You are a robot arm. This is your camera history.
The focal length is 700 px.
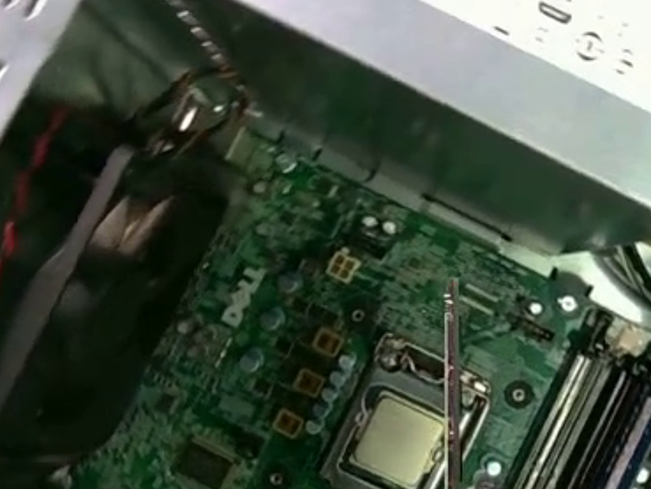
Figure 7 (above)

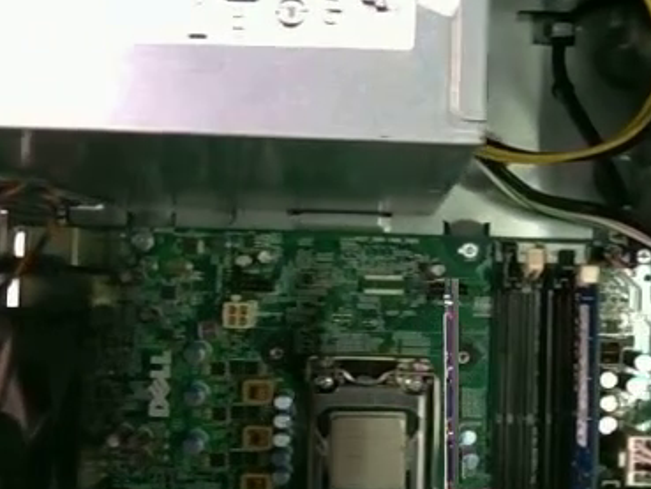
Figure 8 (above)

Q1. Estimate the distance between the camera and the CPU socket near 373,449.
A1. 10.8 in

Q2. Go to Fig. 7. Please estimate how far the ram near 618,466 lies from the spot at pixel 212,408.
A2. 6.5 in

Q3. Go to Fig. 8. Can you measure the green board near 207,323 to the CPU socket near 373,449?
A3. 3.2 in

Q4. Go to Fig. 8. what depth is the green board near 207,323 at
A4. 11.2 in

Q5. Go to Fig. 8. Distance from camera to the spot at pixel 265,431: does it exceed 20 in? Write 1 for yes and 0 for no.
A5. 0

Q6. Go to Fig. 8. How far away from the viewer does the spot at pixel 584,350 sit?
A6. 10.0 in

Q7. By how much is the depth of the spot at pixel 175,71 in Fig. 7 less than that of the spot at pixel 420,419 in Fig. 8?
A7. 1.9 in

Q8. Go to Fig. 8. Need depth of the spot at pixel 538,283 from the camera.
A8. 10.8 in

